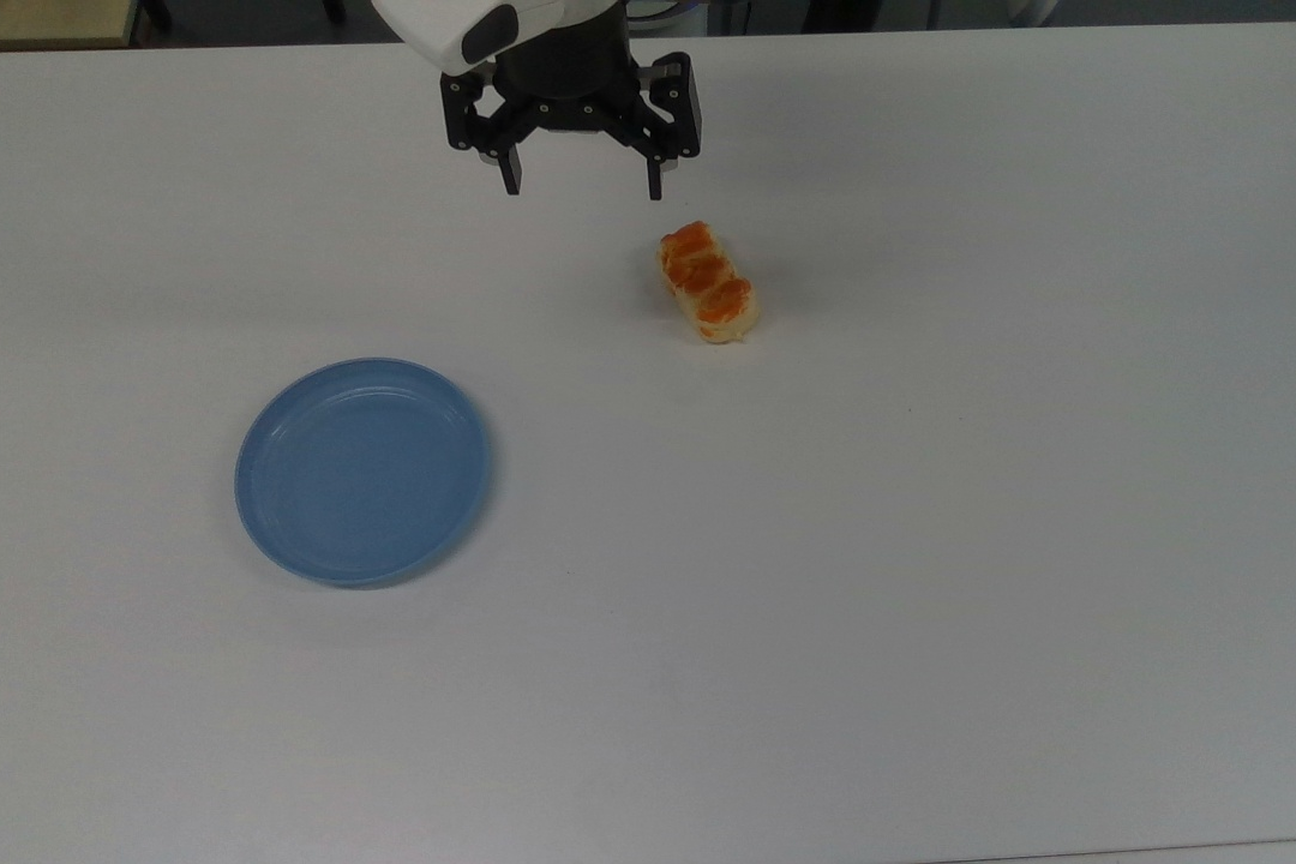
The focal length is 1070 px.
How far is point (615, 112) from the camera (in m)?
0.620
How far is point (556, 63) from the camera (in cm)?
55.4
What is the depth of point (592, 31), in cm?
54.3
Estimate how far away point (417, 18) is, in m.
0.493
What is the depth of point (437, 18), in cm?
49.0
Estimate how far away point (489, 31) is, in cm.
50.1
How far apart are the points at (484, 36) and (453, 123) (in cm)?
13.9
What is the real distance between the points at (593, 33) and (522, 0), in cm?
5.5
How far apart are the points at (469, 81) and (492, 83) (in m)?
0.015
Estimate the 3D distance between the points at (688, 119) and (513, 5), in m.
0.148
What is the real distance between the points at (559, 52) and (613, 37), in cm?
3.2
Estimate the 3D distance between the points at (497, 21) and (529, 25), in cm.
1.9
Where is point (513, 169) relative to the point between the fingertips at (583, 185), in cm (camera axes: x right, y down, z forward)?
-4.2, -0.5, -2.0
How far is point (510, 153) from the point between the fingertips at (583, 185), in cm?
5.2
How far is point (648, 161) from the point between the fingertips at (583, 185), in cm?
6.1
